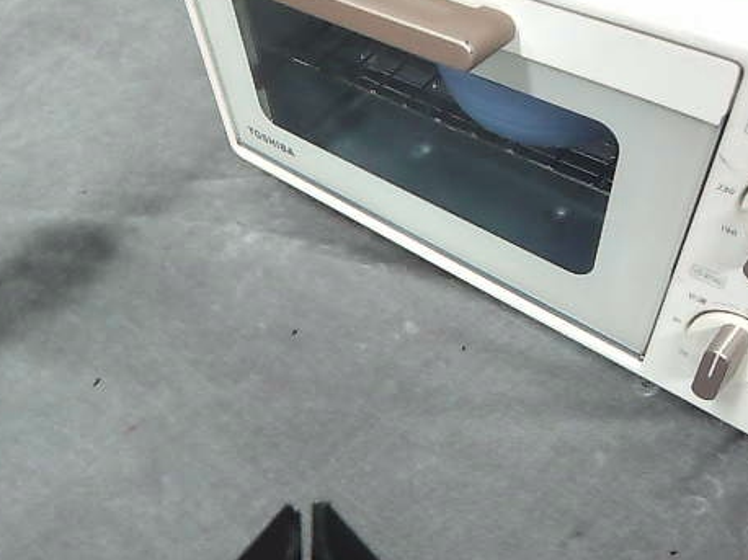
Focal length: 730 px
(1) Edge to edge, how wide is the blue bowl? Tell me briefly.
Solution: Approximately 21 millimeters.
